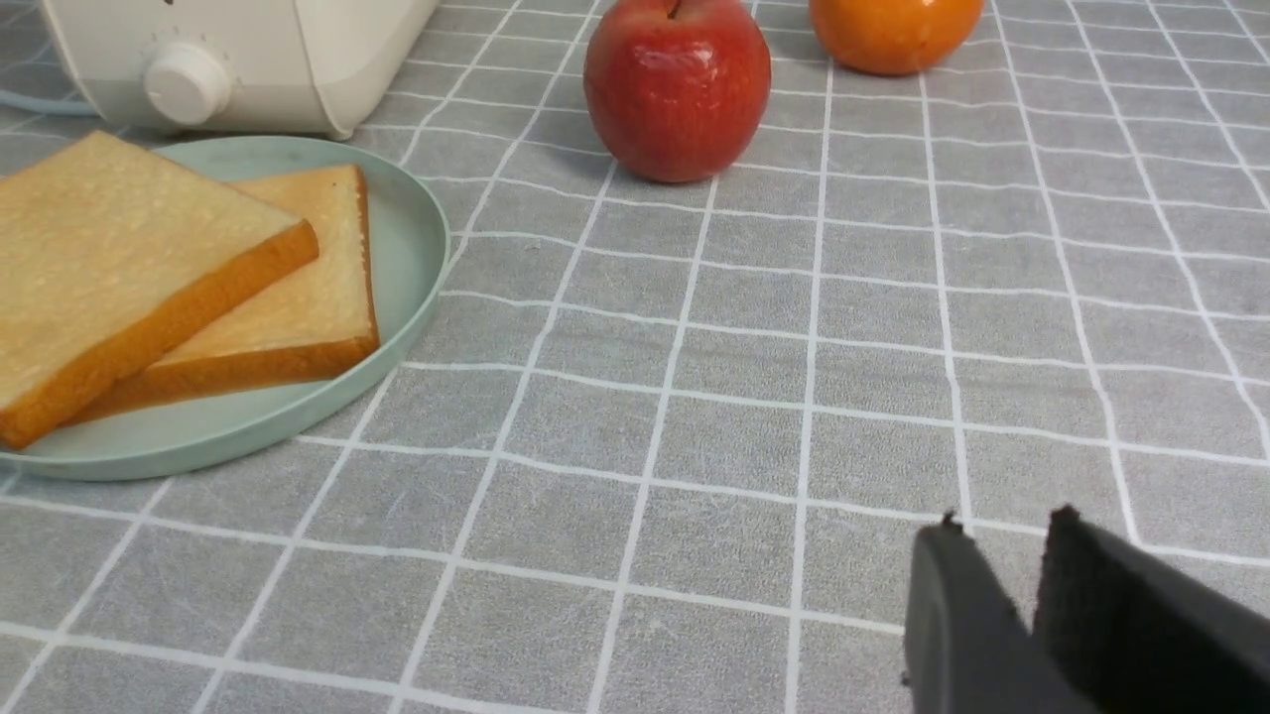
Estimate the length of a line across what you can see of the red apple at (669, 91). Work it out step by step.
Actual span ≈ 7.8 cm
Edges: (584, 91), (769, 91)
Span in pixels = 769 − 584 = 185 px
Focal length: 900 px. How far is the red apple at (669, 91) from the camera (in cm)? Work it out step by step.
Distance = focal length × actual span ÷ span in pixels = 900 × 7.8 ÷ 185 = 37.9 cm
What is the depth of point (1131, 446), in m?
0.287
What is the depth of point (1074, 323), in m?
0.332
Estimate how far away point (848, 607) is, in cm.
24.5
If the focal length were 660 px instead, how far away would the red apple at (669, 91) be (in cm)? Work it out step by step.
Distance = focal length × actual span ÷ span in pixels = 660 × 7.8 ÷ 185 = 27.8 cm
